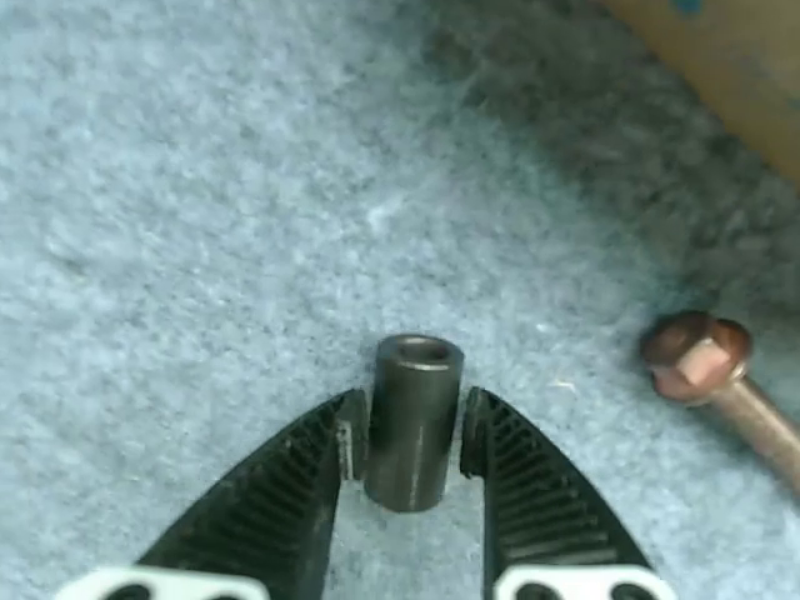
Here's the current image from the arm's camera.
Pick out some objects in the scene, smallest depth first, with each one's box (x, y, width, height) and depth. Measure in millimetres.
- brown cardboard box: [604, 0, 196, 188], 80 mm
- copper hex bolt: [641, 311, 159, 184], 106 mm

